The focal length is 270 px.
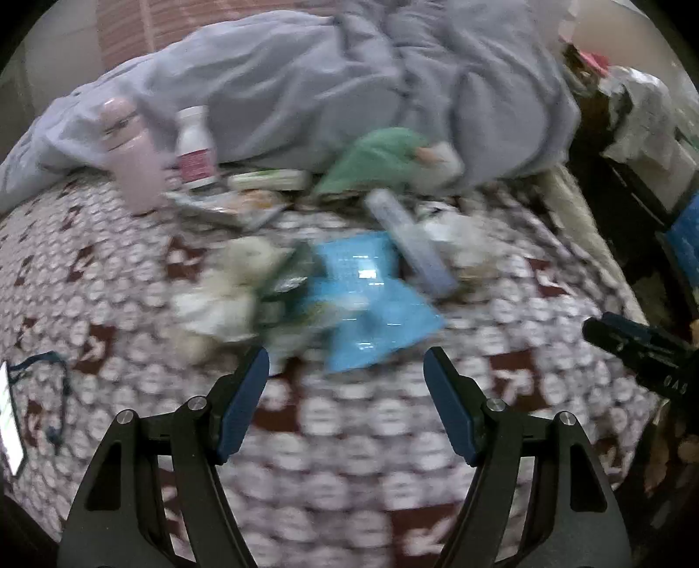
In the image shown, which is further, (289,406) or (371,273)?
(371,273)

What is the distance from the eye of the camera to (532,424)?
64 mm

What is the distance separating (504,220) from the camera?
282 mm

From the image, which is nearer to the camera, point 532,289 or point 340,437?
point 340,437

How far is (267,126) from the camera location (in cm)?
26.4

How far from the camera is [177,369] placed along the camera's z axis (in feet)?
0.580

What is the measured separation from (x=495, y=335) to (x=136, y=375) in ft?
1.018

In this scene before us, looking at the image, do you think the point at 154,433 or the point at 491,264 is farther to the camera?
the point at 491,264

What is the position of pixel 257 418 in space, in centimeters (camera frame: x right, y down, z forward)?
(-6.1, 9.3, 16.5)

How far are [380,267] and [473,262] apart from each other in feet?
0.267

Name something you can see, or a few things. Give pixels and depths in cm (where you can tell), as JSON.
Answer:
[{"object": "phone", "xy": [9, 420]}, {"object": "blue plastic packet", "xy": [371, 302], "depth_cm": 19.8}, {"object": "green cloth", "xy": [385, 157], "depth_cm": 22.0}, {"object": "green wrapper", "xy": [284, 280], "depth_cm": 16.7}, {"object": "white pill bottle", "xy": [195, 149], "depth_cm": 26.8}, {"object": "pink bottle", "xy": [129, 162], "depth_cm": 21.7}]

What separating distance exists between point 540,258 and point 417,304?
0.196 m

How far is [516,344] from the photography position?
197 mm

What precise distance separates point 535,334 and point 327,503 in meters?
0.221

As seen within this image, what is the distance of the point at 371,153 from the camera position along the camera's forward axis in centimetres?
22.0

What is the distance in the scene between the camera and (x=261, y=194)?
260 mm

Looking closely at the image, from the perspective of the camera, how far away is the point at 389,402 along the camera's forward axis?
0.180 m

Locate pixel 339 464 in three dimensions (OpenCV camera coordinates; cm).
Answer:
(-0.4, 11.9, 15.1)
